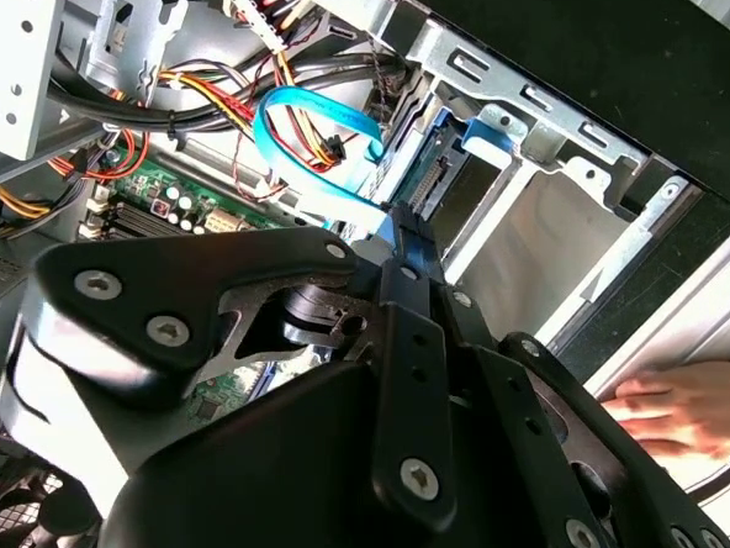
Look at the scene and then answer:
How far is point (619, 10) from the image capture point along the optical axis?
12.7 centimetres

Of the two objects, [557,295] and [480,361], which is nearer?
[480,361]

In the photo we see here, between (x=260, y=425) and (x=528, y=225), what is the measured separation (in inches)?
9.61

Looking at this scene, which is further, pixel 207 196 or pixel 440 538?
pixel 207 196

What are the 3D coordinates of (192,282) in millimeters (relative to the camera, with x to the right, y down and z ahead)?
(-29, 1, 84)

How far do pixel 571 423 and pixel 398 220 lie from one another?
0.08 m

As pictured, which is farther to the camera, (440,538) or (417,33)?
(417,33)

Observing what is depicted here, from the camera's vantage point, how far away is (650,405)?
38.5cm

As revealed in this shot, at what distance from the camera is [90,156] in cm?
29.2

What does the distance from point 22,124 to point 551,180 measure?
244mm

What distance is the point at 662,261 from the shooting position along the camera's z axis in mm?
162

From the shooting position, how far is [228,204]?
1.066 feet

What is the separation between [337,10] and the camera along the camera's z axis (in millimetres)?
135

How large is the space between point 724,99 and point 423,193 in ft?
0.30

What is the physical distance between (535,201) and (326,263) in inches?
8.24

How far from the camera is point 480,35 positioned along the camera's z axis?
0.13 m

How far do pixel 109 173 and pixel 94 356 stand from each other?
261mm

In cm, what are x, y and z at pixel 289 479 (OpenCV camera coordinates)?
(-1.0, 2.7, 6.5)

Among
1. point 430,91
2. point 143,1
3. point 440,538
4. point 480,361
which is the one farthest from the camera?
point 143,1

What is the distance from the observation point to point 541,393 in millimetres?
111

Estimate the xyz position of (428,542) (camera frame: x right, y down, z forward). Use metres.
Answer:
(0.008, 0.034, 0.061)

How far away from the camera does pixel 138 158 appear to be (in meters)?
0.30

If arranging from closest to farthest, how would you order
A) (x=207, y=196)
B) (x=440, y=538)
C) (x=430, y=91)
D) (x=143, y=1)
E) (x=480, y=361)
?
(x=440, y=538), (x=480, y=361), (x=430, y=91), (x=143, y=1), (x=207, y=196)
